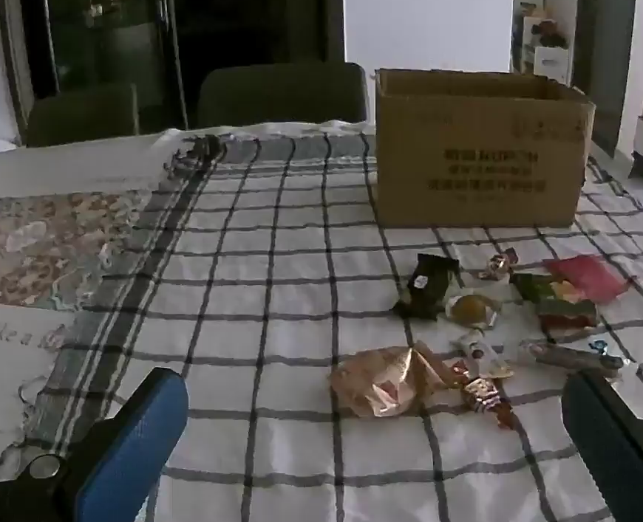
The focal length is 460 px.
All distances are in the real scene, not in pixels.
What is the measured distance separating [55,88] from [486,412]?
2.182m

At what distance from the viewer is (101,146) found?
888 millimetres

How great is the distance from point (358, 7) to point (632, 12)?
2057 mm

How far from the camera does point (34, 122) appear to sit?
3.197ft

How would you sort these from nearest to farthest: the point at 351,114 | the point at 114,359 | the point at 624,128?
the point at 114,359 < the point at 351,114 < the point at 624,128

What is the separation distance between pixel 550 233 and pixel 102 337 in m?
0.477

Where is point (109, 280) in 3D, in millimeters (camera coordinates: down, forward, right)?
(22, 455, -231)

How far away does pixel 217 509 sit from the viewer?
0.241m

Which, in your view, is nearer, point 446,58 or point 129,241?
point 129,241

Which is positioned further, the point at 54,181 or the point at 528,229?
the point at 54,181

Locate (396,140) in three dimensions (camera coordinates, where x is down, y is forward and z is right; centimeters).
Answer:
(-12.0, 43.7, 7.3)

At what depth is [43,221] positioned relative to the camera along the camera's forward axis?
602mm

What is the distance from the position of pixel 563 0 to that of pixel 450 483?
405.6cm

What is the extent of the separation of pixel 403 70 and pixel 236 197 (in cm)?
27.3

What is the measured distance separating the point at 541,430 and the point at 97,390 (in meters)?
0.331

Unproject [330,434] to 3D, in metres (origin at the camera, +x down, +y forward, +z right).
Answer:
(0.114, 0.284, 0.004)

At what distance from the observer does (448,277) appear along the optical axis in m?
0.404

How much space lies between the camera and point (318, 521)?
231 millimetres

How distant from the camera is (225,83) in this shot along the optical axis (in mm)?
919

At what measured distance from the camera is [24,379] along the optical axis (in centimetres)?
33.2

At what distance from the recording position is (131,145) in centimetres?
85.3

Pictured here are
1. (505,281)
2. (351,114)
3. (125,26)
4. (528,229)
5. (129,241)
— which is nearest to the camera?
(505,281)

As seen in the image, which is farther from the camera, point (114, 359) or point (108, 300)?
point (108, 300)
